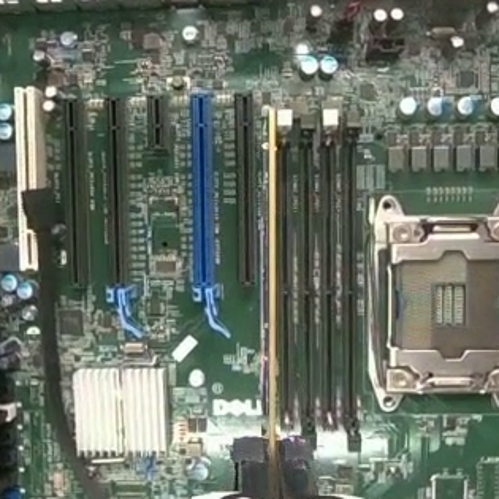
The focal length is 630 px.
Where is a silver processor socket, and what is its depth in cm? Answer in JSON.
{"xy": [449, 297], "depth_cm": 29.4}
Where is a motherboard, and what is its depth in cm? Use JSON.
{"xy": [152, 244], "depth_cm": 30.3}
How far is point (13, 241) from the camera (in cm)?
30.6
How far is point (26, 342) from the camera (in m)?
0.310
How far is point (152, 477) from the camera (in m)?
0.309
